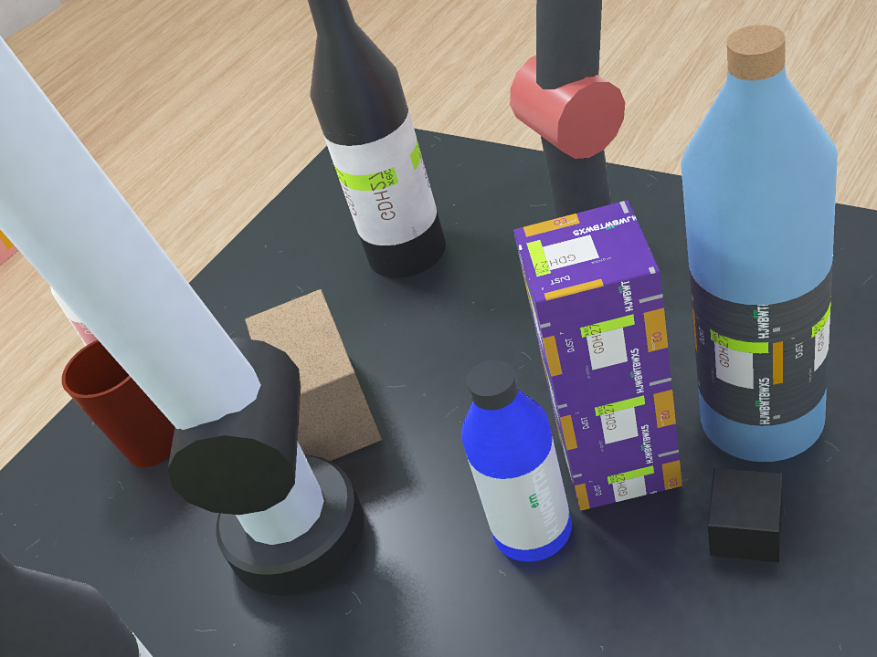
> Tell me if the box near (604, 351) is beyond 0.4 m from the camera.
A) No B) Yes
B
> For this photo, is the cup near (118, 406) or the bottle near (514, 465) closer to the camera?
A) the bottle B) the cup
A
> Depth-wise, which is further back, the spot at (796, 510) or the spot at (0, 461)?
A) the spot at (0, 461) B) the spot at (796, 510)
A
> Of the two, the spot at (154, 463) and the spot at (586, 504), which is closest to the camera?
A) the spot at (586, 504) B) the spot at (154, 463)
A
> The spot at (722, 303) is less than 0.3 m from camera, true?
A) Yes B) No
B
